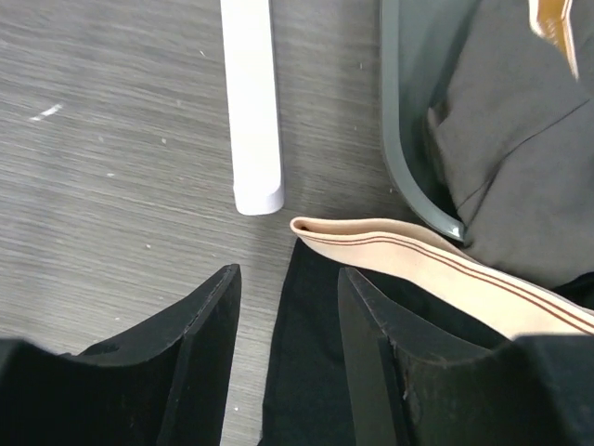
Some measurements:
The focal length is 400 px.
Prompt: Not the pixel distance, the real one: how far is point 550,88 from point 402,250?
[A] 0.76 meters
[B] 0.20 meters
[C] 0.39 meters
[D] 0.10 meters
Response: [D]

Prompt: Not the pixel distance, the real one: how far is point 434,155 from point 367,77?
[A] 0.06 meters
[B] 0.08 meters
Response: [B]

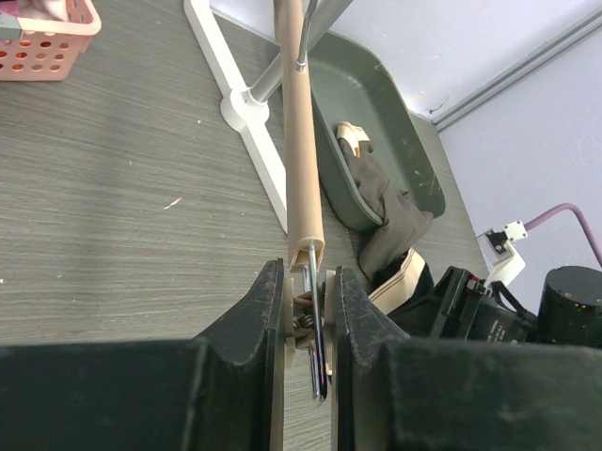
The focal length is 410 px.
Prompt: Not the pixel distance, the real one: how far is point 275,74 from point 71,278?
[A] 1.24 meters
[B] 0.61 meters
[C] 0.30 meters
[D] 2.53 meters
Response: [C]

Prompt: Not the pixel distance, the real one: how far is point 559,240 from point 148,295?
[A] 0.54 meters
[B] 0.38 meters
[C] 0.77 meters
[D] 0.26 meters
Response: [C]

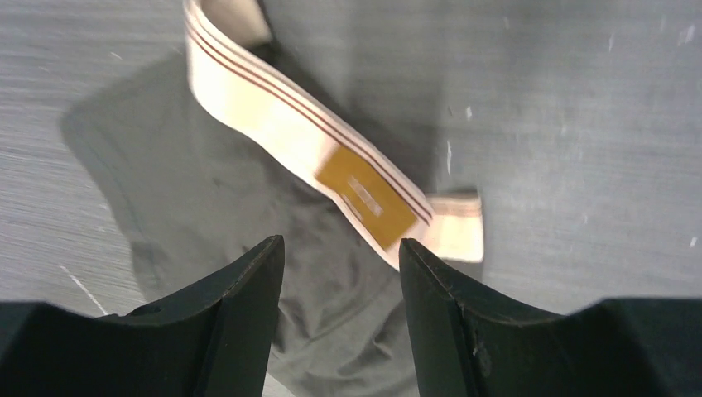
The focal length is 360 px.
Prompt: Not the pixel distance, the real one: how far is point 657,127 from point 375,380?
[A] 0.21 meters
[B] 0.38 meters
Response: [A]

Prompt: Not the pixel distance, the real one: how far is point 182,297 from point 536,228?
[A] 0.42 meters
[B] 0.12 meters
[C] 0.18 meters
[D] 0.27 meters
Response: [C]

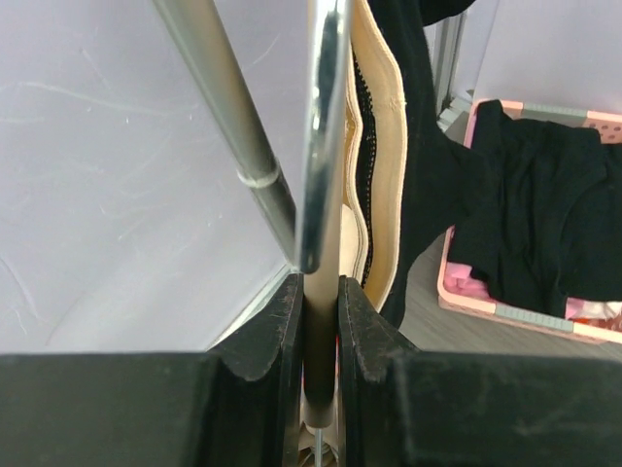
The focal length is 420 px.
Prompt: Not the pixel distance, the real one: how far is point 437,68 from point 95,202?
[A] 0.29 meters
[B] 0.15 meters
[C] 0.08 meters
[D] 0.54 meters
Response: [D]

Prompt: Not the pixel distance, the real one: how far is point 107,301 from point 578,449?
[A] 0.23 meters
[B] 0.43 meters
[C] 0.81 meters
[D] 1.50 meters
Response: [B]

